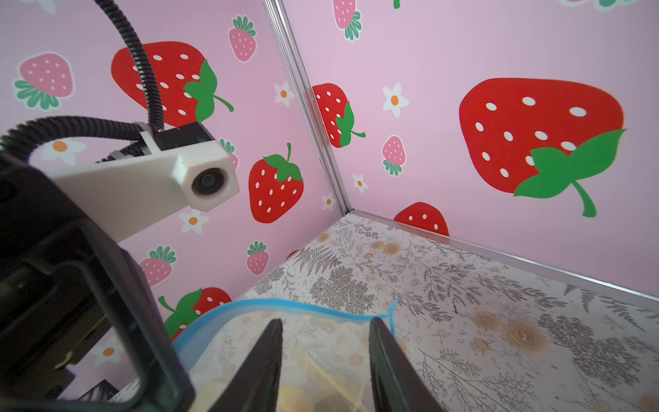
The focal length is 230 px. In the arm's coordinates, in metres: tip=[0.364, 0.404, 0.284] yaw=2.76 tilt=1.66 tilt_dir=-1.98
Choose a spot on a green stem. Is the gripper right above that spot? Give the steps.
Green stem: pixel (589, 206)
Going straight down, the gripper lands: below the image
Gap right in the image ≈ 0.325 m
Gap up in the image ≈ 0.215 m
Image right, in the arm's axes = (cos(yaw), sin(yaw)) = (cos(2.76), sin(2.76)) = (-0.928, 0.372)
Image up, in the arm's axes = (-sin(yaw), cos(yaw)) = (-0.372, -0.928)
Move = gap right * image right + gap up * image up = 0.325 * (-0.928, 0.372) + 0.215 * (-0.372, -0.928) = (-0.382, -0.079) m
Goal = tip + move = (0.364, 0.404) + (-0.382, -0.079) = (-0.018, 0.325) m
Length of the move = sqrt((-0.382)^2 + (-0.079)^2) = 0.390 m
Lined up (within 0.02 m)? 0.390 >= 0.02, so no
